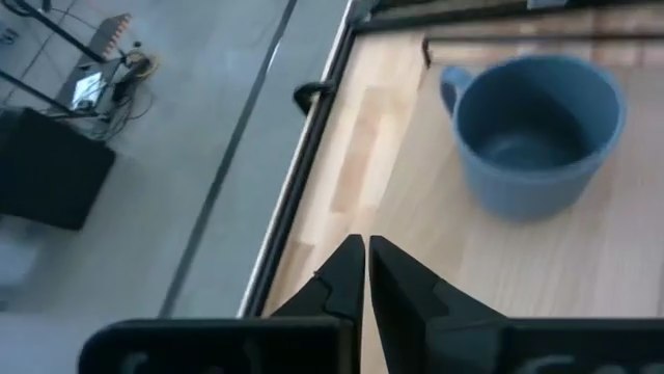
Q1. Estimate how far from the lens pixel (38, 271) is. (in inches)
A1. Approx. 88.1 inches

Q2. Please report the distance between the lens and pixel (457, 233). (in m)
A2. Approx. 0.270 meters

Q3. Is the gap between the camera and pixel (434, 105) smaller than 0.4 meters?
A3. Yep

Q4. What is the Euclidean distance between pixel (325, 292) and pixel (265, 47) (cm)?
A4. Approx. 241.2 centimeters

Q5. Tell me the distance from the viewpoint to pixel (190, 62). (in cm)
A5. Approx. 253.2 centimeters

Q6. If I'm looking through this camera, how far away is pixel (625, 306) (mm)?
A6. Approx. 211 millimeters

